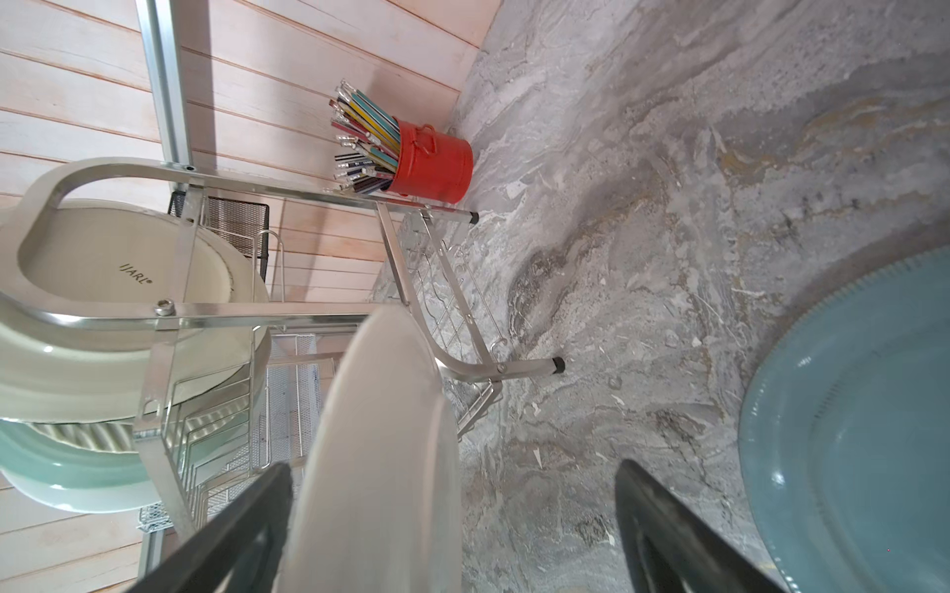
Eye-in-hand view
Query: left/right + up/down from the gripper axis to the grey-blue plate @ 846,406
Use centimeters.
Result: right by 20.7 centimeters, down by 4.1 centimeters
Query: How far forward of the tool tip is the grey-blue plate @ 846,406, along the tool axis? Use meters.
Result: 0.065 meters
